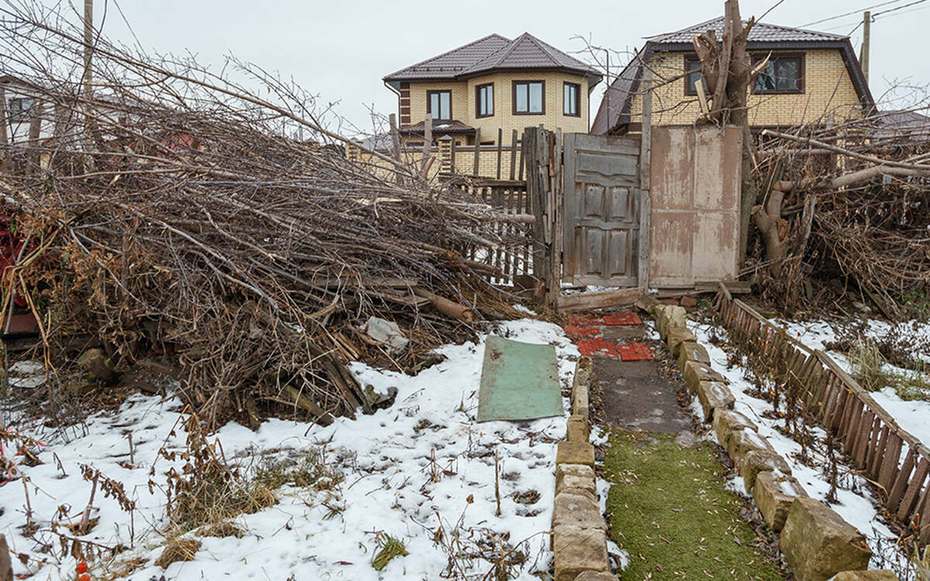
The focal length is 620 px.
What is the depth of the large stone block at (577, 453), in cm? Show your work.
Endpoints: (556, 453), (594, 455)
True size ~ 21.3 cm
Size in the image = sqrt((594 - 556)**2 + (455 - 453)**2) = 38 px
Depth = focal length * true size / size in the image = 620 * 21.3 / 38 = 347.5 cm
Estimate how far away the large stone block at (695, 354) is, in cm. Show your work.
Endpoints: (676, 361), (710, 361)
True size ~ 29.2 cm
Size in the image = 710 - 676 = 34 px
Depth = focal length * true size / size in the image = 620 * 29.2 / 34 = 532.5 cm
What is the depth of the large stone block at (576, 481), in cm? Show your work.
Endpoints: (556, 480), (595, 480)
True size ~ 20.7 cm
Size in the image = 595 - 556 = 39 px
Depth = focal length * true size / size in the image = 620 * 20.7 / 39 = 329.1 cm
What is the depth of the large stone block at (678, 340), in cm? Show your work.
Endpoints: (669, 352), (692, 332)
True size ~ 27.4 cm
Size in the image = sqrt((692 - 669)**2 + (352 - 332)**2) = 30 px
Depth = focal length * true size / size in the image = 620 * 27.4 / 30 = 566.3 cm
